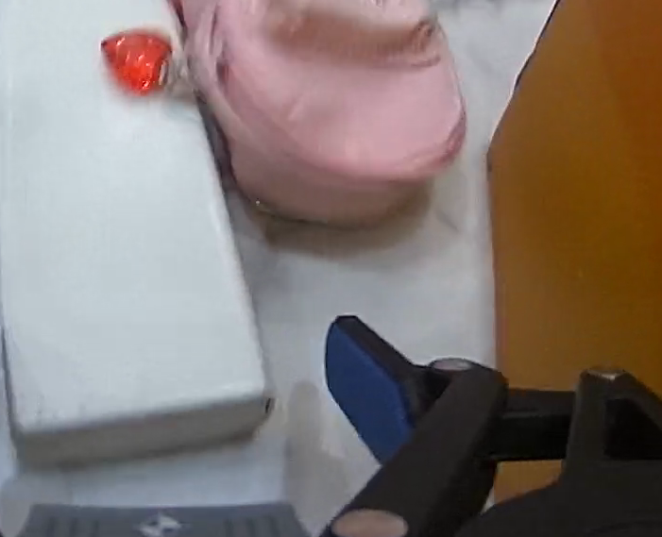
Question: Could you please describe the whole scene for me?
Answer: A white box lies on the left of a pale surface, with a shiny red object at its upper edge and a soft-looking pink item beside it. An orange-brown, flat-sided object fills the right side. Black gripper parts with a blue pad reach in from the bottom right, and a grey piece with a black-and-white marker sits at the bottom left.

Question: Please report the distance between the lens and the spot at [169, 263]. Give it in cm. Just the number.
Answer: 15.7

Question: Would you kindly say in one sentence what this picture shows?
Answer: It shows a close view from a gripper's camera of several items on a pale surface, including a white box, a pink item and a small shiny red object.

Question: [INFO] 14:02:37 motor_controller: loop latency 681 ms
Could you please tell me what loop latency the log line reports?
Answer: 681 ms

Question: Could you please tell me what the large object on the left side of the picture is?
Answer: A white box

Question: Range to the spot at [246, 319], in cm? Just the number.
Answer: 15.3

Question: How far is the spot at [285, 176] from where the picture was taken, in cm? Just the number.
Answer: 18.7

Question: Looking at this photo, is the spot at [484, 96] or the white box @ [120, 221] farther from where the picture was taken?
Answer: spot at [484, 96]

